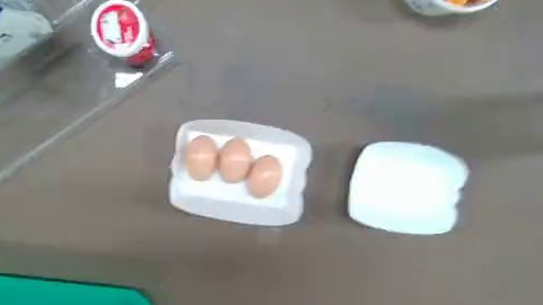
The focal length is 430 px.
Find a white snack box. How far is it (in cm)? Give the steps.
Pixel: (408, 189)
Edges: (351, 176), (460, 199)
Span in the image = sqrt((460 - 351)**2 + (199 - 176)**2) = 111 px
Physical span ~ 15.1 cm
Distance = focal length * physical span / span in the image = 430 * 15.1 / 111 = 58.5 cm
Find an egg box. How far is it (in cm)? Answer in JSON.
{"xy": [241, 172], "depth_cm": 54.3}
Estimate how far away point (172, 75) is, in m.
0.55
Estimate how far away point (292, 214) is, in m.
0.56
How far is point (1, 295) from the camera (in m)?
0.59
